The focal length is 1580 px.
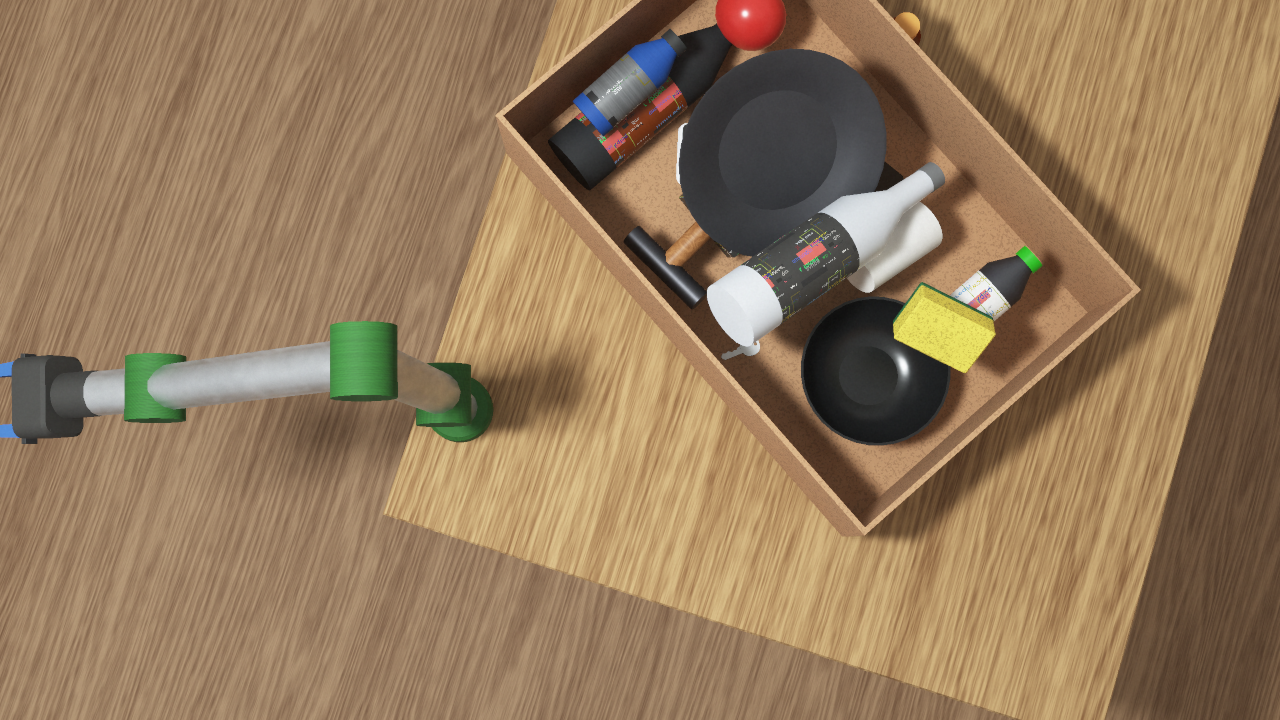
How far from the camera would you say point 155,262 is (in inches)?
107.23

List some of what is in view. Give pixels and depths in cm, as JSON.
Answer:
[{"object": "key", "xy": [743, 350], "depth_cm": 184.9}, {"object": "bottle", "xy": [629, 82], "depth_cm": 175.0}]

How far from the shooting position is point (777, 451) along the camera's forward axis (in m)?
1.764

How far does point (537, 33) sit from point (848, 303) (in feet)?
3.870

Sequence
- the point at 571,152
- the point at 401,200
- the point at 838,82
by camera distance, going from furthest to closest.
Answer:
1. the point at 401,200
2. the point at 571,152
3. the point at 838,82

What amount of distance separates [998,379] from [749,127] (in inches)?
17.14

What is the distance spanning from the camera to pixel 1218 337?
2.728m

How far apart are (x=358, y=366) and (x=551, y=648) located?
4.629 feet

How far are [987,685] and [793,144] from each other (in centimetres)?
65.8

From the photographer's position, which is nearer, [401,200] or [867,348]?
[867,348]

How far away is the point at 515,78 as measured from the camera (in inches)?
109.03

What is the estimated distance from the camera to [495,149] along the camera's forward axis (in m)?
2.754

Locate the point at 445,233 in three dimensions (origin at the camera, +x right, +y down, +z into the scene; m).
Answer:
(-0.337, -0.219, 2.735)

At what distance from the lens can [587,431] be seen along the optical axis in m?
1.842

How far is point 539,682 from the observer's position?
2.646m

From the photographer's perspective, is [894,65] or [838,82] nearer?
[838,82]

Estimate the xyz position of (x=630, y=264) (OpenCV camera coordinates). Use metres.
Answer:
(-0.010, -0.102, 1.693)

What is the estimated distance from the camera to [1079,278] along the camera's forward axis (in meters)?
1.805
